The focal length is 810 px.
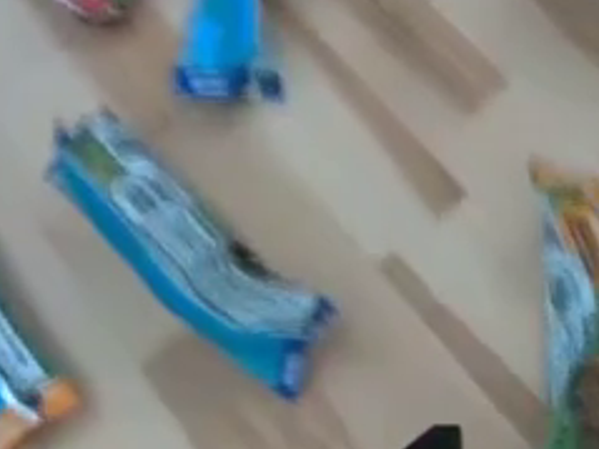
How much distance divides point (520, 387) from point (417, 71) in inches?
5.29

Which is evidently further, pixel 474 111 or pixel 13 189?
pixel 13 189

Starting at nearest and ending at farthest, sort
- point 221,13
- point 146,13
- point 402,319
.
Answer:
point 402,319
point 221,13
point 146,13

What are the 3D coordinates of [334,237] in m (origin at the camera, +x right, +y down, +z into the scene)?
(0.014, 0.005, 0.308)

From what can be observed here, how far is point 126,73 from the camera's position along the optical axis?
363mm

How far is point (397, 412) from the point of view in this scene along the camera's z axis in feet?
0.897

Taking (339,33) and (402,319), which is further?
(339,33)

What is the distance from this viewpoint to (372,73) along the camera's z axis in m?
0.334

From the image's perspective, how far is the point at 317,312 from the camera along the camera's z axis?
0.906 feet

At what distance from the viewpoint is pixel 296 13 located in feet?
1.165

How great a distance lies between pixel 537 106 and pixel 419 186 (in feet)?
0.183

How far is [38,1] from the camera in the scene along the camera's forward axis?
0.390 meters

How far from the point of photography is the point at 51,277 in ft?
1.085

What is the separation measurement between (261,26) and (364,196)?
0.092 meters

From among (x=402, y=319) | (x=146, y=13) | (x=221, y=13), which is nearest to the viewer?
(x=402, y=319)

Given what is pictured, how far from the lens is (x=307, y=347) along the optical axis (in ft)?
0.957

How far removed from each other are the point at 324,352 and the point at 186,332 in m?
0.052

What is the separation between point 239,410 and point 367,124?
4.70 inches

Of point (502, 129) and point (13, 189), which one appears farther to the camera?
point (13, 189)

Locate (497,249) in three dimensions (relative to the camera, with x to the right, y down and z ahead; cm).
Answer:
(7.2, 0.9, 28.9)

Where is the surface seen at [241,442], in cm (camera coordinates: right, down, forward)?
(-1.9, 7.5, 28.4)

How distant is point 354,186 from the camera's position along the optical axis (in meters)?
0.314

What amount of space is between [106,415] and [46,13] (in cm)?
18.1
